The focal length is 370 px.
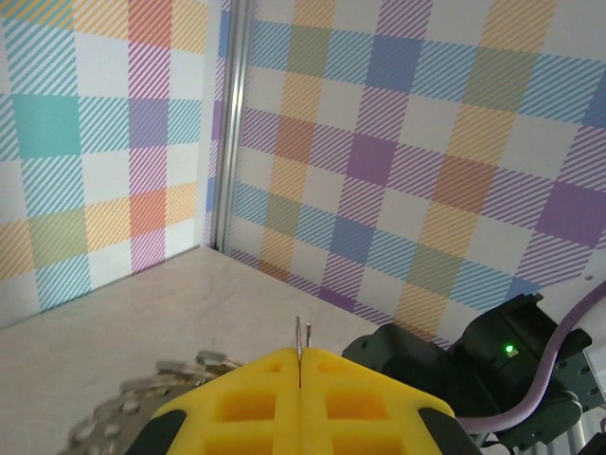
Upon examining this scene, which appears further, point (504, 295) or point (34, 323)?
point (504, 295)

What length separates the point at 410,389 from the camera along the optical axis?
7.1 cm

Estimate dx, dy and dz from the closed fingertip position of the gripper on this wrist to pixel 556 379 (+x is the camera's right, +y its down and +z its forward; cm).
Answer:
(16.7, 6.2, 14.5)

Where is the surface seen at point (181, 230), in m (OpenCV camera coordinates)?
(-0.265, 0.005, 0.849)

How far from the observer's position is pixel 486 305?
69.1cm

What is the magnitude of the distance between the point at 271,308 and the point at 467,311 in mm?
377

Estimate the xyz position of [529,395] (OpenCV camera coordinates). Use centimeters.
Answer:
(14.5, 10.4, 23.0)

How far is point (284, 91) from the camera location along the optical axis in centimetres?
78.3

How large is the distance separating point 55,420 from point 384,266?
596 mm

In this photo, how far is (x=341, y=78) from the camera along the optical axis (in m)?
0.716

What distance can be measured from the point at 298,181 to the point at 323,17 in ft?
1.064

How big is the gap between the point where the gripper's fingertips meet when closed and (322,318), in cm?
64.5

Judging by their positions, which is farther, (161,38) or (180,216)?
(180,216)

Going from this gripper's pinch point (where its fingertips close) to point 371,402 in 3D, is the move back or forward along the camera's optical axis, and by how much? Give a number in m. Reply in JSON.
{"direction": "back", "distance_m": 0.022}

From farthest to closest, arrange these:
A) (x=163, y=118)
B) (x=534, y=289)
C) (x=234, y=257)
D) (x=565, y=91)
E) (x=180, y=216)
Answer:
(x=234, y=257)
(x=180, y=216)
(x=163, y=118)
(x=534, y=289)
(x=565, y=91)

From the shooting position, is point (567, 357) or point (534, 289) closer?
point (567, 357)

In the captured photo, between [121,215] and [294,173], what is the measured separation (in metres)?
0.360

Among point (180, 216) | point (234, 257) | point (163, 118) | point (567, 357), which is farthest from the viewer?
point (234, 257)

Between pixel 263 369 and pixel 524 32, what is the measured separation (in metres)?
0.679

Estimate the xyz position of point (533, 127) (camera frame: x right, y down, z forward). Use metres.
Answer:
(0.374, -0.161, 0.584)

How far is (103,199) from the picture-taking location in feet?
2.124

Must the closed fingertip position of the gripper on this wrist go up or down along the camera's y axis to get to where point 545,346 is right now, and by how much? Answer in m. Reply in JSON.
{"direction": "down", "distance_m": 0.045}

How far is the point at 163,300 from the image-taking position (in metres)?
0.689

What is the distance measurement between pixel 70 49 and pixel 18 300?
384 mm

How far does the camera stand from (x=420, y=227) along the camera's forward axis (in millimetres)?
716

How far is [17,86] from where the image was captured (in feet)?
1.591

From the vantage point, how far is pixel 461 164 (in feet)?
2.134
